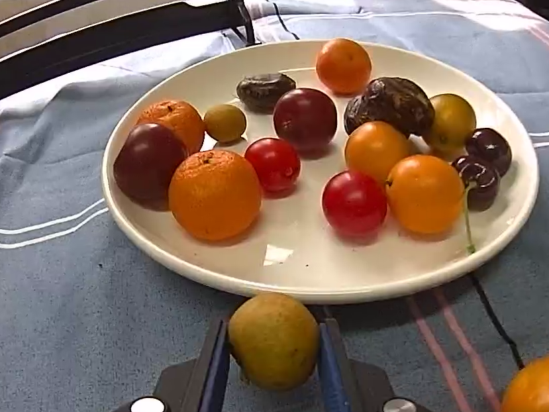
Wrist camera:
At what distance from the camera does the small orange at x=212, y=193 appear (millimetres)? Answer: roughly 184 mm
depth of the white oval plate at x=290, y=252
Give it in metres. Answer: roughly 0.195 m
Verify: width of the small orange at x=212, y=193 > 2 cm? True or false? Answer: true
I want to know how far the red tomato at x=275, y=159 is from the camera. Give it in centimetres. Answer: roughly 21.1 cm
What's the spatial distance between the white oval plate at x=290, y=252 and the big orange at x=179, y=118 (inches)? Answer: roughly 4.2 in
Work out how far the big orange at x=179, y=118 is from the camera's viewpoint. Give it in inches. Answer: roughly 9.1 in
